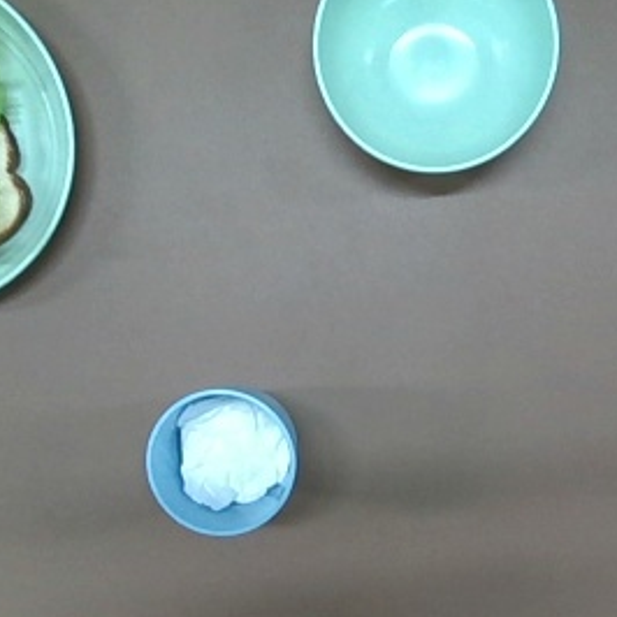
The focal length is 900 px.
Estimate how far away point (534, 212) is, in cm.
55.8
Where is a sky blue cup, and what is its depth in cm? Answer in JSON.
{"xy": [163, 455], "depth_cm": 52.3}
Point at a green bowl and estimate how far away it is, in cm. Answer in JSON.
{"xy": [434, 24], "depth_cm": 52.8}
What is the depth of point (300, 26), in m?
0.539
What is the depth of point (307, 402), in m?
0.577
